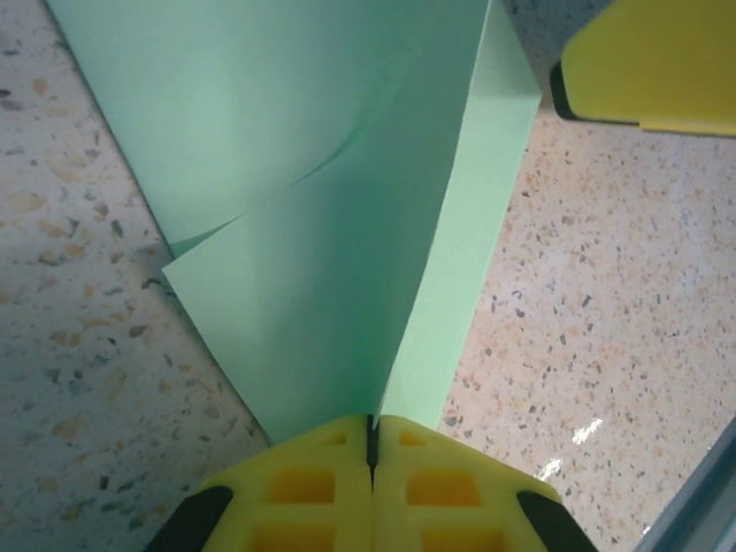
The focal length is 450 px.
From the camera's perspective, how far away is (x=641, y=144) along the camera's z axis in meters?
0.17

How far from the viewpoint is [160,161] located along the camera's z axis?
0.08m

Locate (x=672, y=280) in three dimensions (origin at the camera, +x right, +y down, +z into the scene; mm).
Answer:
(126, 2, 184)

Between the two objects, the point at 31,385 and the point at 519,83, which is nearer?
the point at 31,385

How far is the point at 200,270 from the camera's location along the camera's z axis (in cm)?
8.6

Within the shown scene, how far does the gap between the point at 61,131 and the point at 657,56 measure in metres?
0.10

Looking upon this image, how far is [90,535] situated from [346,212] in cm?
7.8

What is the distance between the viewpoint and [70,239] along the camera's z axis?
75 mm

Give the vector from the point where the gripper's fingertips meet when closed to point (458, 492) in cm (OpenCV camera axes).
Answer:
(1.3, 0.0, -2.4)

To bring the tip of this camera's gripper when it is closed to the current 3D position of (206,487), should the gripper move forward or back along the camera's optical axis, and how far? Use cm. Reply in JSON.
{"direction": "back", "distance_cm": 3.0}

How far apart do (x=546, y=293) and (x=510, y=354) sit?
0.03 m

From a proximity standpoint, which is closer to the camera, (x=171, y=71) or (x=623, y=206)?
(x=171, y=71)

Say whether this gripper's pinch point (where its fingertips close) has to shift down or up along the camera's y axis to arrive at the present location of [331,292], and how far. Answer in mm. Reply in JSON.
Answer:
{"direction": "up", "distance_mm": 30}

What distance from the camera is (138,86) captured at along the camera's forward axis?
0.08m

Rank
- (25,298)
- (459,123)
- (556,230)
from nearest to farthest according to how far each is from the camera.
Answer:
(25,298)
(459,123)
(556,230)

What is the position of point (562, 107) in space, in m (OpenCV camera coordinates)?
(0.055, -0.047, 0.125)

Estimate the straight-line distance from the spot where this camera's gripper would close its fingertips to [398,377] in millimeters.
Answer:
19

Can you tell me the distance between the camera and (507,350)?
131 mm

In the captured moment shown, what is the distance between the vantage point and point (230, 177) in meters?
0.09

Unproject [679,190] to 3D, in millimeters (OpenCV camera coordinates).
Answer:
(132, -36, 188)

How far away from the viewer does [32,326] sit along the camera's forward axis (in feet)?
0.24

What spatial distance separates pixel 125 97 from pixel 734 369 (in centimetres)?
27.0

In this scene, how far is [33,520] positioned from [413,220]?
93 mm

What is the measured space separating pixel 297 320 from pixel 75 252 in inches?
1.68

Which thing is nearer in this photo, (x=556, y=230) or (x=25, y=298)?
(x=25, y=298)

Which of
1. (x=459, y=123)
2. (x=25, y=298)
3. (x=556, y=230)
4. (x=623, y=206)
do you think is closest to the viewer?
(x=25, y=298)

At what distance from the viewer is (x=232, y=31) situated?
90 millimetres
